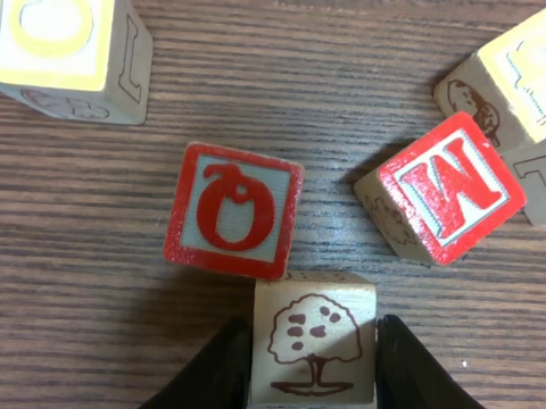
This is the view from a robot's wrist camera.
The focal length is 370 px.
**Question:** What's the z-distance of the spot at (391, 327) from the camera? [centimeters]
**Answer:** about 8.2 cm

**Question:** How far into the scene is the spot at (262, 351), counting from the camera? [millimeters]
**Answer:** about 89 mm

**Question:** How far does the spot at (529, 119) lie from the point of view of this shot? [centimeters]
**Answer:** about 9.2 cm

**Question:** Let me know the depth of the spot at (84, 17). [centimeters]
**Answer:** about 9.4 cm

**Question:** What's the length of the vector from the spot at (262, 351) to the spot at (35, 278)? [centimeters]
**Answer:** about 7.8 cm

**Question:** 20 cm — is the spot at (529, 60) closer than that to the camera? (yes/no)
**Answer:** yes

